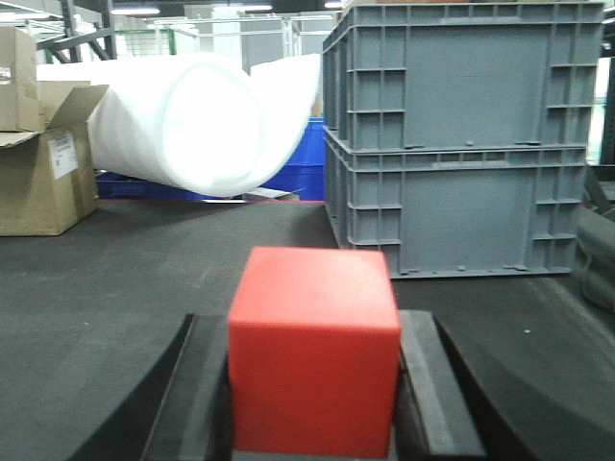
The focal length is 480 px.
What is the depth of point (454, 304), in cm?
77.6
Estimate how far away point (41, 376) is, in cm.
60.6
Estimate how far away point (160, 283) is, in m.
0.877
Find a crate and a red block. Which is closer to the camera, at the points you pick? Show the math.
Crate: at (490, 211), depth ≈ 84.3 cm
Red block: at (314, 327), depth ≈ 8.8 cm
Depths: 8.8 < 84.3
Closer: red block
